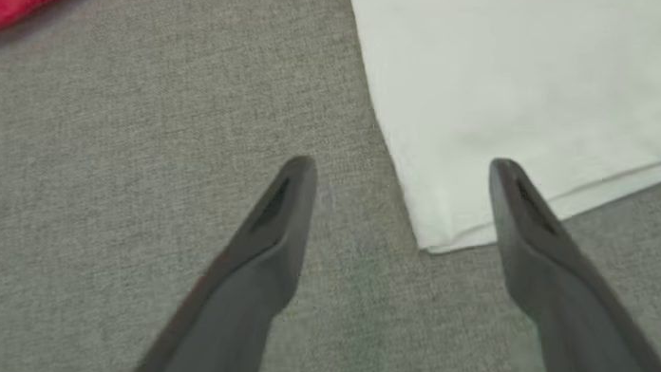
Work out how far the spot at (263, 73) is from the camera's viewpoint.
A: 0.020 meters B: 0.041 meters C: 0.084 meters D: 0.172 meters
D

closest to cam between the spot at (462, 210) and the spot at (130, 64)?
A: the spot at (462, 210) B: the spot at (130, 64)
A

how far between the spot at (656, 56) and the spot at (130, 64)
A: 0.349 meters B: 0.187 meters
B

